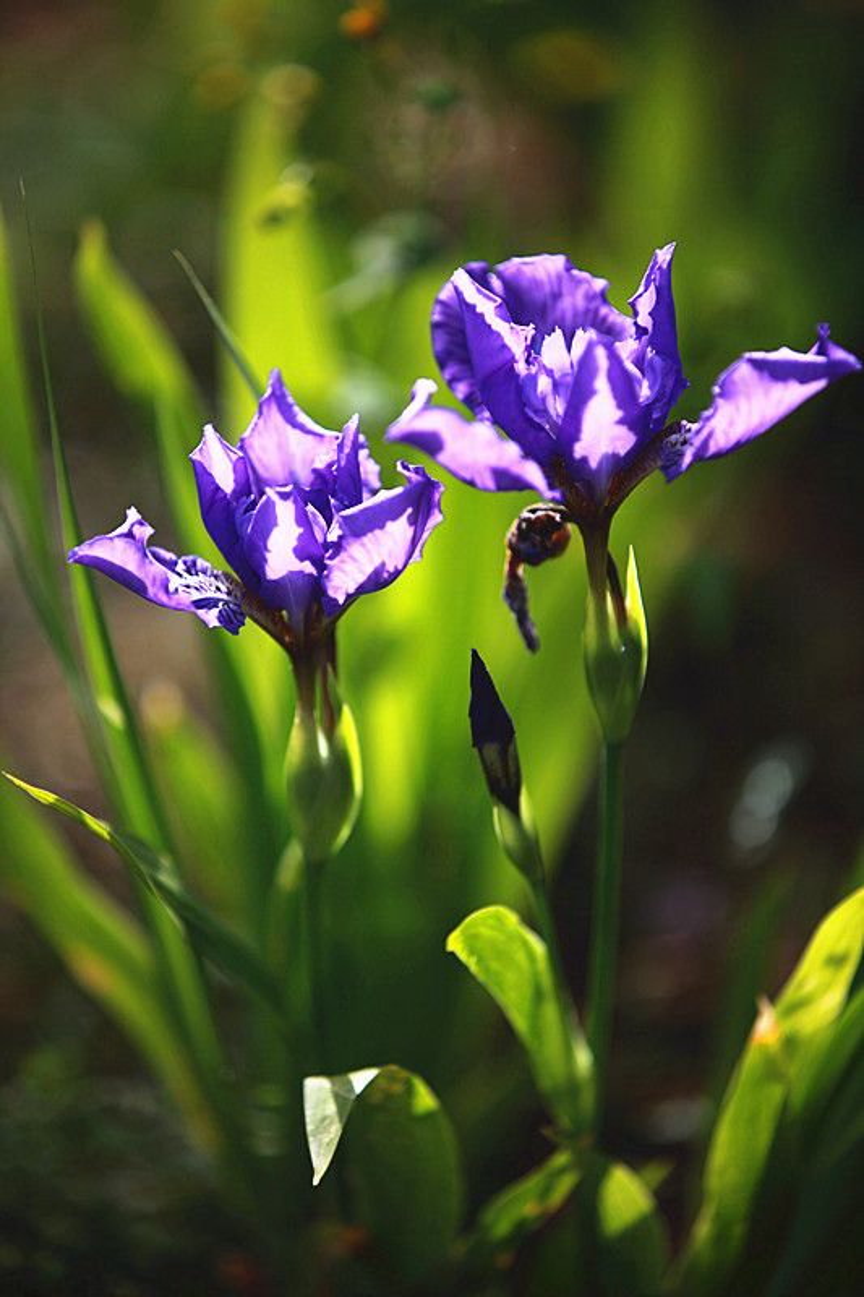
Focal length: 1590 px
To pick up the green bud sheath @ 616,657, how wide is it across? 1.1 centimeters
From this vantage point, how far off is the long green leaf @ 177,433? 39.6 centimeters
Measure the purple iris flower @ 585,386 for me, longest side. 7.5 centimeters
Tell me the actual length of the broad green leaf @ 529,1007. 4.7 centimeters
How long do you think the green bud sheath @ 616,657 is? 3.5 centimeters
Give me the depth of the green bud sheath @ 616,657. 28.4 centimeters
